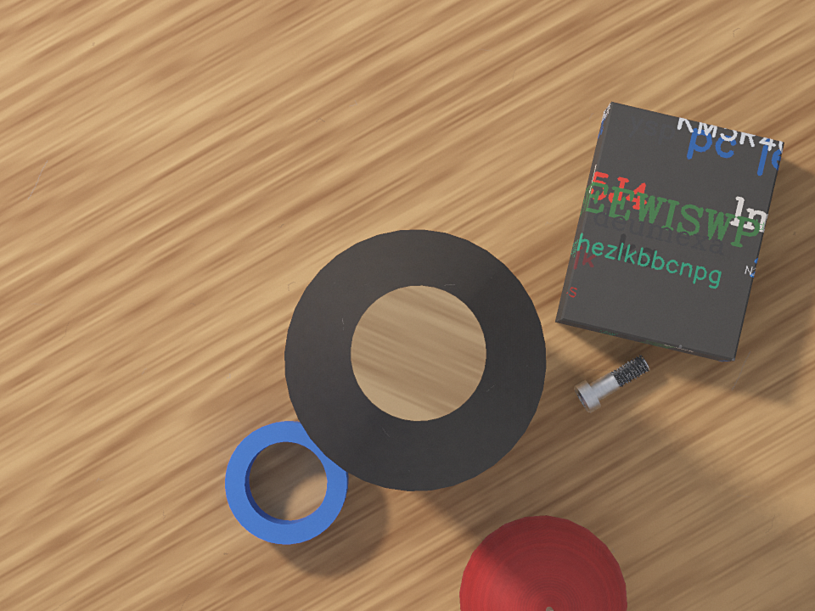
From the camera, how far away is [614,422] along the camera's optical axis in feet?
2.21

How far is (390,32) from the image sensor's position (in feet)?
2.23

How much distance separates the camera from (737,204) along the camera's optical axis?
651mm

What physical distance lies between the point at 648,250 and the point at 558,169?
54 mm

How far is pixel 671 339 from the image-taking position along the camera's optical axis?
0.65 m

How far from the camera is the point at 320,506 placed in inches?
25.71

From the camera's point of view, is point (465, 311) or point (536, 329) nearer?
point (465, 311)

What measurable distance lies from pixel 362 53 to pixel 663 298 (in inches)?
6.13

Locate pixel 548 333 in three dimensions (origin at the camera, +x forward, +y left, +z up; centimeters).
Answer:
(67.5, -5.6, -1.1)

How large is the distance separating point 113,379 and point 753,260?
25.6 centimetres

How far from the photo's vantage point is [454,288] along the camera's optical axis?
0.45 metres

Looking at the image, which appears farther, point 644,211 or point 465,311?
point 644,211

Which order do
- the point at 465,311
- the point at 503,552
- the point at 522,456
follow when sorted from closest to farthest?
1. the point at 465,311
2. the point at 503,552
3. the point at 522,456

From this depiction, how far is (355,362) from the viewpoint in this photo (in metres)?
0.37

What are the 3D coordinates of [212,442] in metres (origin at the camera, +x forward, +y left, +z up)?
(0.673, 0.078, -0.055)

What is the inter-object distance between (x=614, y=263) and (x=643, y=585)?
130mm

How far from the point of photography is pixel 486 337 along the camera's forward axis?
1.461ft
